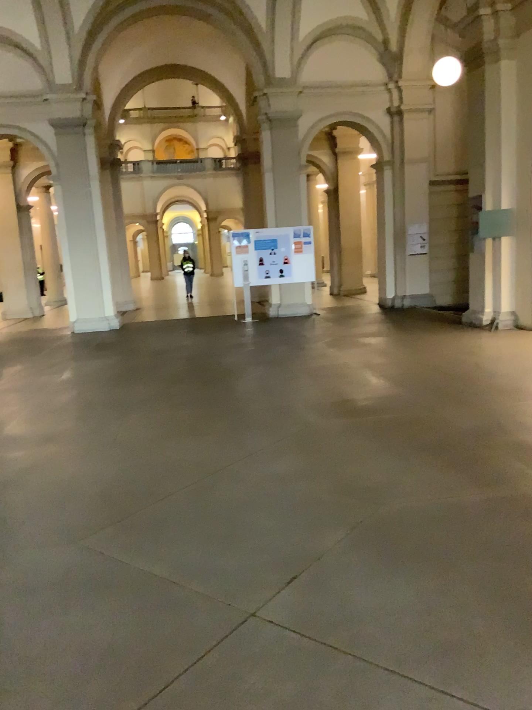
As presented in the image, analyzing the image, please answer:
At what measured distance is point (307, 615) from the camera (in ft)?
7.45

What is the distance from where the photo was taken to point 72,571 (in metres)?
2.70

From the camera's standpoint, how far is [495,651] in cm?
202

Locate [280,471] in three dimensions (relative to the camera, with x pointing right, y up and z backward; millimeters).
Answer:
(97, -799, -3785)

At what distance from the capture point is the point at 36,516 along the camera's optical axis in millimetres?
3332

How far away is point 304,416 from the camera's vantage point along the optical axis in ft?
16.0

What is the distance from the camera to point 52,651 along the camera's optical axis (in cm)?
215

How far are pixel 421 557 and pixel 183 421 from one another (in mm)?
2639

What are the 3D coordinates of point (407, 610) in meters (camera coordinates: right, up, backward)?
(0.55, -1.01, -2.26)

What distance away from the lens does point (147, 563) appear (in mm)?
2732

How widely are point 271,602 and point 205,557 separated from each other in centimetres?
49

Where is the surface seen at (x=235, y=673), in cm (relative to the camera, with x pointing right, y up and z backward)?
(-10, -110, -198)

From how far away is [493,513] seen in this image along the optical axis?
9.92 ft

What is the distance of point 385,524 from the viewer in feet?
9.77

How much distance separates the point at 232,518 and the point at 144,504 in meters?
0.57

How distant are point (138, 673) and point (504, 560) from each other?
160cm
